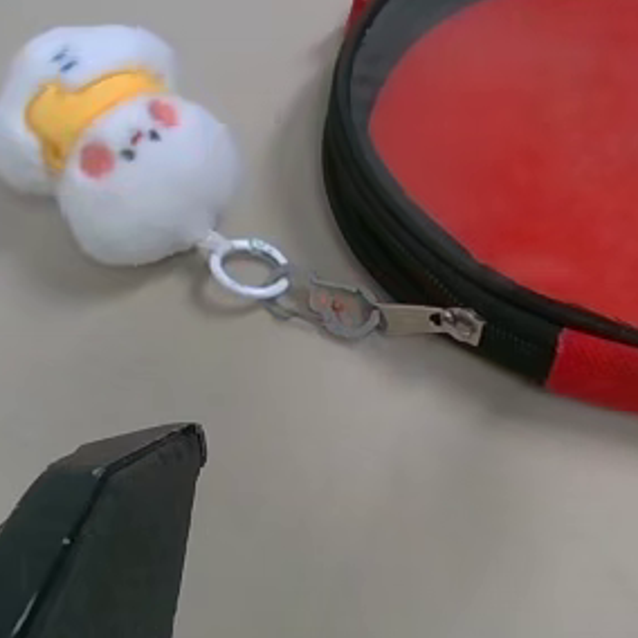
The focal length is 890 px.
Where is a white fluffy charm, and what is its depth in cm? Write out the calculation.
Location: (93, 129)
Edges: (20, 54), (215, 227)
Apparent size = √((215 − 20)² + (227 − 54)²) = 261 px
True size ≈ 5.9 cm
Depth = focal length × true size / apparent size = 890 × 5.9 / 261 = 20.1 cm
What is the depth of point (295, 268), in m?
0.222
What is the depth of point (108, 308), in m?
0.219
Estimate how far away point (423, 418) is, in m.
0.208
